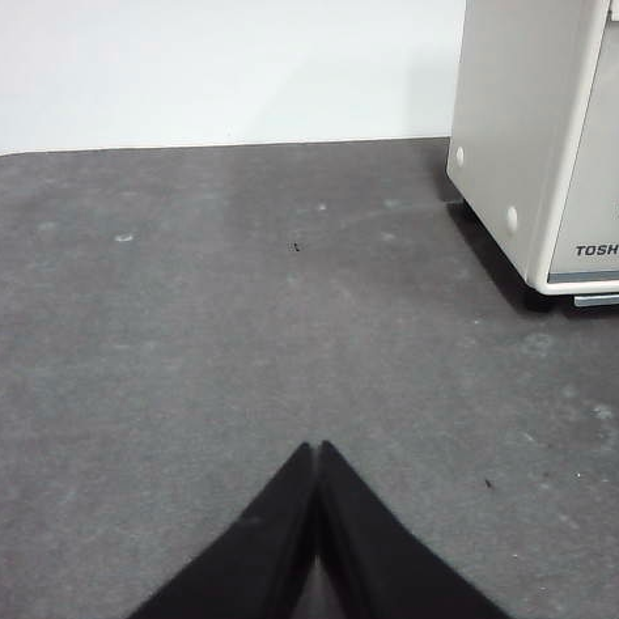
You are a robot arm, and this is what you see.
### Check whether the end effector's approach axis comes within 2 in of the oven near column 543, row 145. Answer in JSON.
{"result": false}

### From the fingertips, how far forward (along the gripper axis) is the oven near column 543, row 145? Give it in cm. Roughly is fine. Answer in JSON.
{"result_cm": 24}

